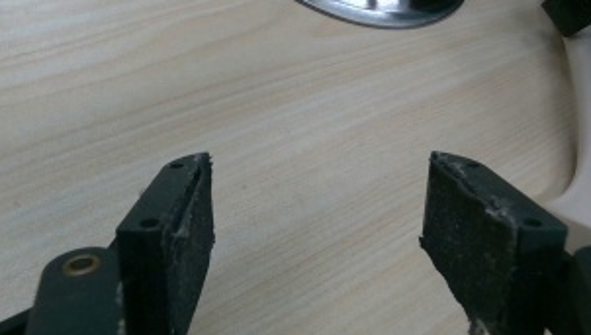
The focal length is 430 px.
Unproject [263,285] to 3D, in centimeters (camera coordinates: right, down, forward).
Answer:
(-1.1, 3.9, 14.3)

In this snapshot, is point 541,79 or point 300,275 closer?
point 300,275

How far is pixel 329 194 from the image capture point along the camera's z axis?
6.50 inches

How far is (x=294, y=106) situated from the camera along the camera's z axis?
0.593 ft

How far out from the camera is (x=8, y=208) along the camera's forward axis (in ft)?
0.437

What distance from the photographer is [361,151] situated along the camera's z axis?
0.178m

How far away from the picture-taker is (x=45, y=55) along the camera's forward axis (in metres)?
0.162

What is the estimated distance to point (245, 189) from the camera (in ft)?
0.516

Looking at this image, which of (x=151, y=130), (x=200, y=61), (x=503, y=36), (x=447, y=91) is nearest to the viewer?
(x=151, y=130)

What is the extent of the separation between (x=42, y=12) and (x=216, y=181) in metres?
0.104

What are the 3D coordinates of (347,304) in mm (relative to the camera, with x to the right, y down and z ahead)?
(18, 47, 147)

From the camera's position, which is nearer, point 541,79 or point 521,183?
point 521,183

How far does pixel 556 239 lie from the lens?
0.222 feet

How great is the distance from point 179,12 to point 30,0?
0.061 meters

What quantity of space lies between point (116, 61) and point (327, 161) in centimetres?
9.5

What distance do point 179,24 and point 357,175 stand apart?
0.337ft

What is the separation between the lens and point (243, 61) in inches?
7.30

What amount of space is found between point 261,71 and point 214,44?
0.080 ft

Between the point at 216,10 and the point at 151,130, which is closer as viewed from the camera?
the point at 151,130

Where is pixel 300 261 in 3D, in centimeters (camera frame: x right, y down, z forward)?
(0.2, 3.3, 15.0)

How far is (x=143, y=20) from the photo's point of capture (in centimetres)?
18.2

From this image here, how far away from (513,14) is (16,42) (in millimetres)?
260

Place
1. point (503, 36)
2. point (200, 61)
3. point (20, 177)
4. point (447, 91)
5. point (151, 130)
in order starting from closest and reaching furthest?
point (20, 177) → point (151, 130) → point (200, 61) → point (447, 91) → point (503, 36)
